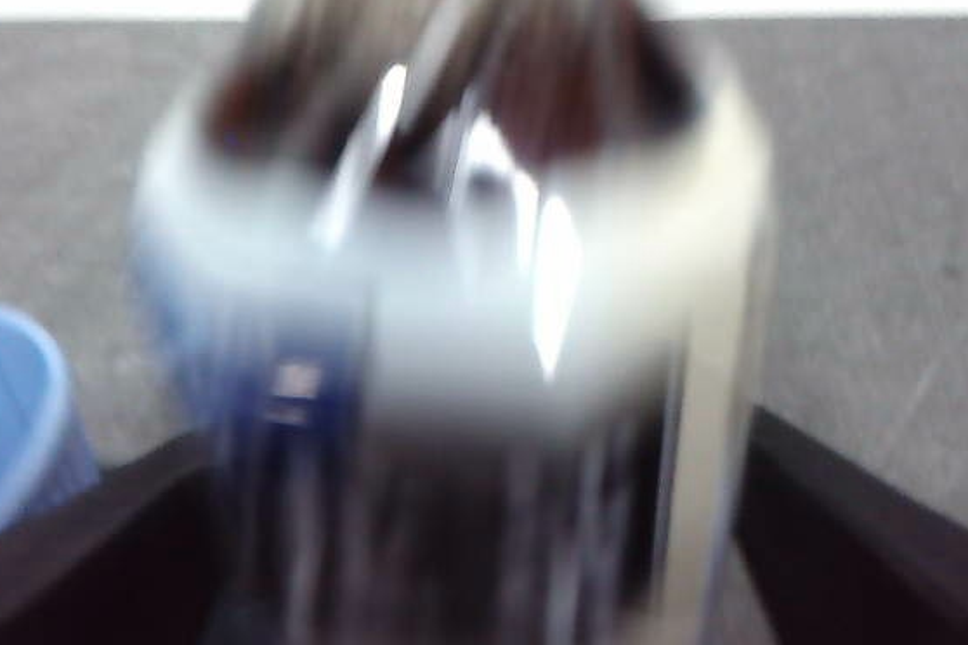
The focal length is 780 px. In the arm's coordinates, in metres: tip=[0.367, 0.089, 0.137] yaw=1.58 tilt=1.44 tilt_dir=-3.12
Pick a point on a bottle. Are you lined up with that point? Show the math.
Bottle: at (458, 247)
Going straight down, the gripper lands at: (494, 414)
Gap right in the picture ≈ -0.006 m
Gap up in the picture ≈ 0.040 m
Picture right, in the arm's axes = (cos(yaw), sin(yaw)) = (cos(1.58), sin(1.58)) = (-0.009, 1.000)
Picture up, in the arm's axes = (-sin(yaw), cos(yaw)) = (-1.000, -0.009)
Move = gap right × picture right + gap up × picture up = -0.006 × (-0.009, 1.000) + 0.040 × (-1.000, -0.009) = (-0.040, -0.006) m
Target = tip + move = (0.367, 0.089) + (-0.040, -0.006) = (0.327, 0.083) m
Length of the move = √((-0.040)² + (-0.006)²) = 0.040 m
Lined up (within 0.02 m)? 0.040 ≥ 0.02, so no
